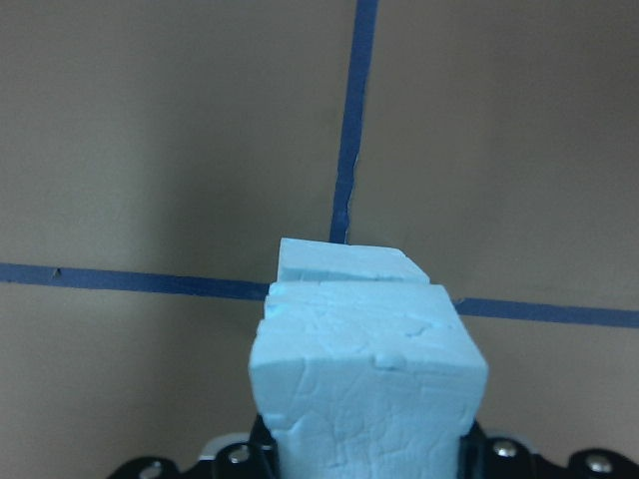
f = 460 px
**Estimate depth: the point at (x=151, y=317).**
24.1 cm

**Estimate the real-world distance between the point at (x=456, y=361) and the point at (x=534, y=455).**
2.7 cm

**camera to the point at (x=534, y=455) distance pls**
11.1 cm

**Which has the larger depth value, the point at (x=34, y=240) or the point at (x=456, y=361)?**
the point at (x=34, y=240)

